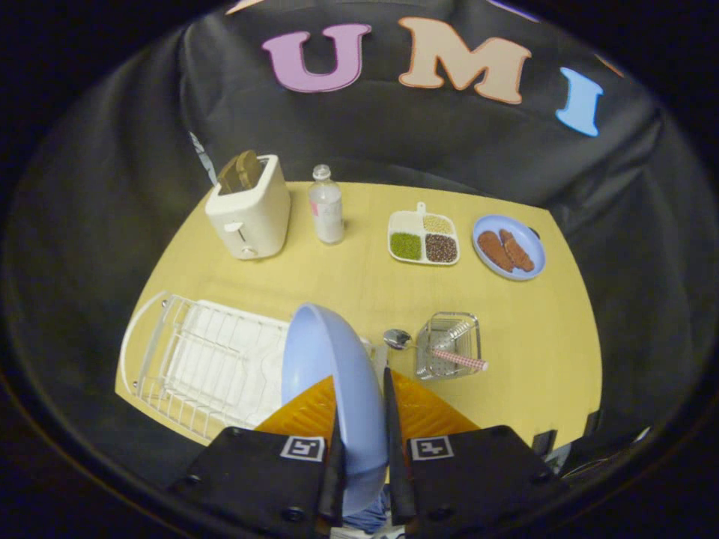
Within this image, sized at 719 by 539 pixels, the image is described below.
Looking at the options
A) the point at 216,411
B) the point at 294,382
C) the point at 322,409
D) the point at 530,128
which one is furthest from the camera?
the point at 530,128

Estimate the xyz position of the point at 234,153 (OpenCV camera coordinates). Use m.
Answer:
(-0.483, -0.509, 0.751)

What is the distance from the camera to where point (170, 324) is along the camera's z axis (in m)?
0.415

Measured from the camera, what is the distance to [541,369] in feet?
1.138

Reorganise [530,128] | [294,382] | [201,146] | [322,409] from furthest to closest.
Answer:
[201,146]
[530,128]
[294,382]
[322,409]

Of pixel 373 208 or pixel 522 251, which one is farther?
pixel 373 208

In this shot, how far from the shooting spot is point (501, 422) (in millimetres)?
295

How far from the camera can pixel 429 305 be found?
451 mm

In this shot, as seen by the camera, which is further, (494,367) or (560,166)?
(560,166)

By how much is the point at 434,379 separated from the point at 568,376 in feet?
1.043

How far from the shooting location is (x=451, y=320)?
1.140 ft

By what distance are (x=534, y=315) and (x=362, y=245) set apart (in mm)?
423

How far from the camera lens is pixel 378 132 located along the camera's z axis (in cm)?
65.6

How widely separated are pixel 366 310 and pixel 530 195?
0.724 m

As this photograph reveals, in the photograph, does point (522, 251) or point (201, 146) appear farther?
point (201, 146)

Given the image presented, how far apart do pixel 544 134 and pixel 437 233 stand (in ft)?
1.778

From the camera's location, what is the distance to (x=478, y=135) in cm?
57.4

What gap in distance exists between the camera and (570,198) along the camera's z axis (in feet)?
1.954

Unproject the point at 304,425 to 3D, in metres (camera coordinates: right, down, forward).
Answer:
(-0.024, 0.073, 0.079)

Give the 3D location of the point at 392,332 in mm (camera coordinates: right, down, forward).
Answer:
(57, 127, 412)

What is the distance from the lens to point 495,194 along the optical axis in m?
0.728

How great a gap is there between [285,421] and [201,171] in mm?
1181

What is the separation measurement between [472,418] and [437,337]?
0.614 feet
